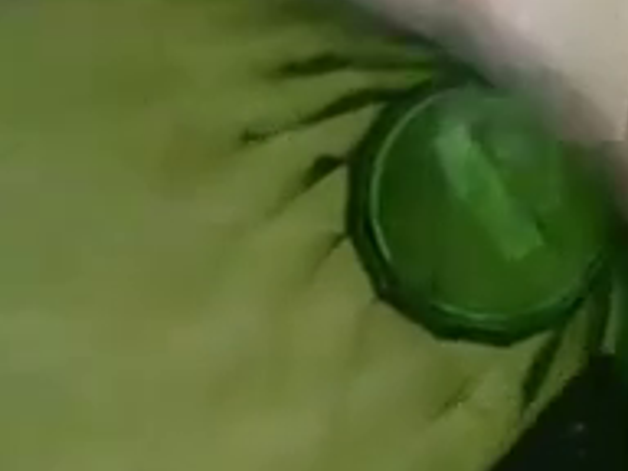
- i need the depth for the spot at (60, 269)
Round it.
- 15cm
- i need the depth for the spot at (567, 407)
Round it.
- 9cm
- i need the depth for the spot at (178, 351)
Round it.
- 16cm
